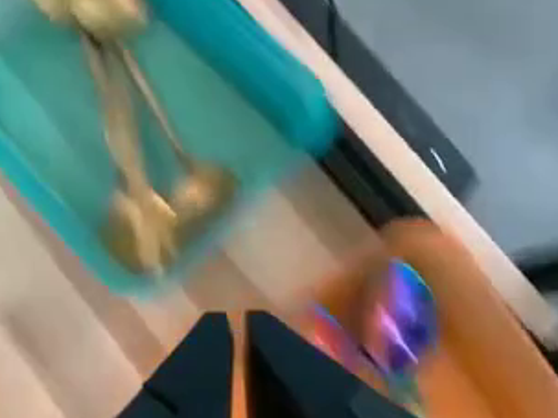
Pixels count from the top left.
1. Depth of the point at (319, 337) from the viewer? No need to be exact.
From the lens, the point at (319, 337) is about 11 in away.
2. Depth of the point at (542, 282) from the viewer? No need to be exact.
From the lens, the point at (542, 282) is about 12 in away.
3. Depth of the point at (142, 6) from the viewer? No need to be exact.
From the lens, the point at (142, 6) is about 13 in away.
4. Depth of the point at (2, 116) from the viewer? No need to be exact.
From the lens, the point at (2, 116) is about 12 in away.
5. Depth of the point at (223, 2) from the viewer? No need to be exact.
From the lens, the point at (223, 2) is about 11 in away.
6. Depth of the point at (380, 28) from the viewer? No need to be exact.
From the lens, the point at (380, 28) is about 50 in away.
